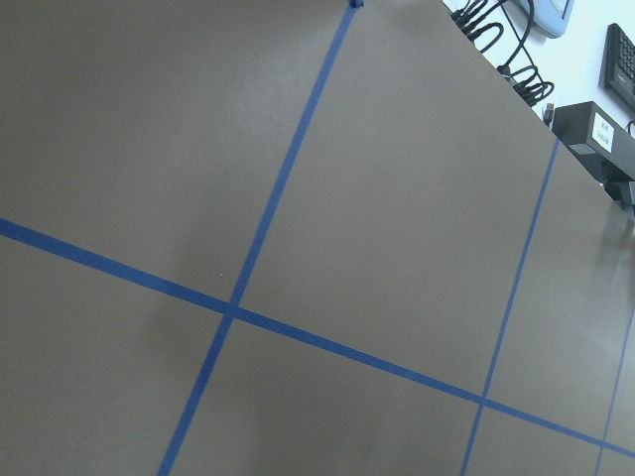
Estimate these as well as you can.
Q: At what distance from the camera does the spot at pixel x=542, y=368 appear?
A: Close to 69.2 cm.
Q: I need to know if the spot at pixel x=424, y=106 is closer than 90 cm to the camera. Yes or no?
A: yes
Q: The spot at pixel x=31, y=14 or the spot at pixel x=604, y=25, farther from camera?
A: The farther one is the spot at pixel x=604, y=25.
Q: How far is the spot at pixel x=197, y=204 located from the spot at pixel x=604, y=25?
A: Somewhere around 101.7 cm.
